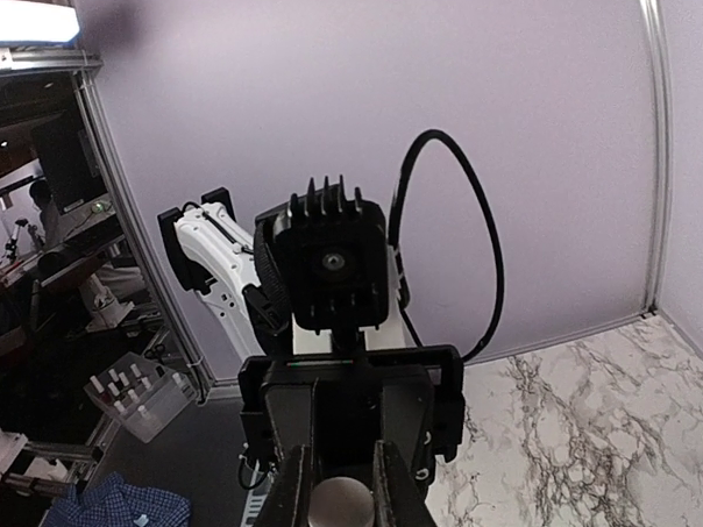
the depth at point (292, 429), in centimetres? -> 13.9 centimetres.
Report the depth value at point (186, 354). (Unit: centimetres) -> About 80.4 centimetres.
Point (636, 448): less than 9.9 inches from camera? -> No
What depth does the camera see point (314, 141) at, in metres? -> Close to 0.629 metres.
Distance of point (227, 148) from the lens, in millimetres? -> Its depth is about 634 millimetres.
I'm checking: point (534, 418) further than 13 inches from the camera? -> Yes
